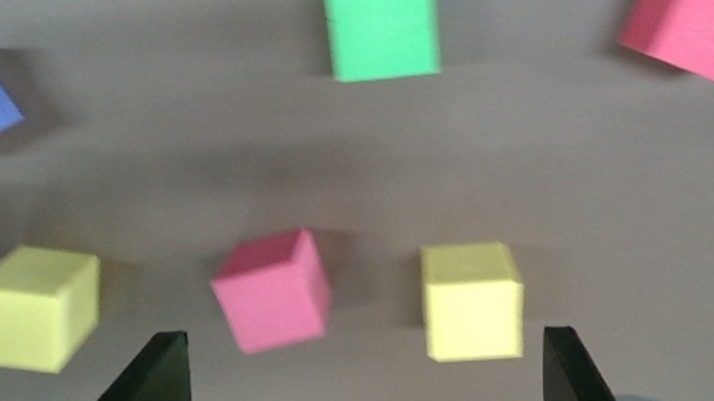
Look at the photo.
gripper line to the pink cube seen at column 699, row 20, vertical (wrist cam) ... Up 9.7 cm
left or right the pink cube seen at column 699, row 20 ... Right
fingertips → the yellow block seen at column 35, row 303 ... 35.5 cm
the pink cube seen at column 699, row 20 range from camera ... 37.2 cm
